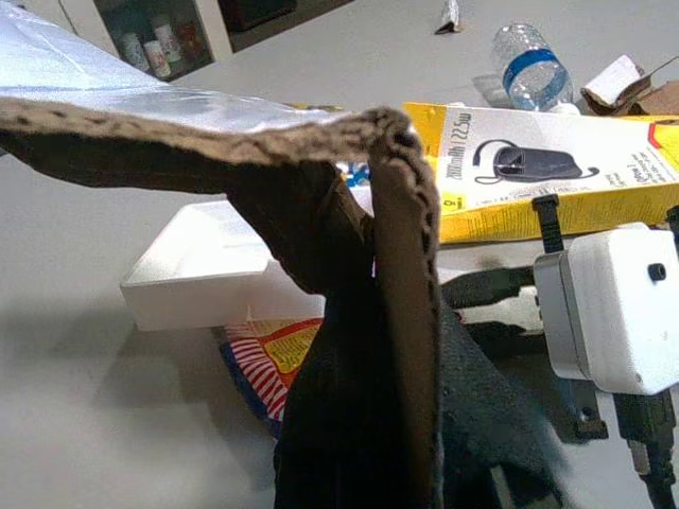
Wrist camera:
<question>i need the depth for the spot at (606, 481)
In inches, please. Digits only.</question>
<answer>7</answer>
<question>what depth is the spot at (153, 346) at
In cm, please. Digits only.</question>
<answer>26</answer>
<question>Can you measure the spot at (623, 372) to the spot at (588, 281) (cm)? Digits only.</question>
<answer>3</answer>
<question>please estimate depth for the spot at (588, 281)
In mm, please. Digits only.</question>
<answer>129</answer>
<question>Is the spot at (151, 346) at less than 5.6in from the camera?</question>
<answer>nope</answer>
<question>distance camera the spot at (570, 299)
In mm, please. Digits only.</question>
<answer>134</answer>
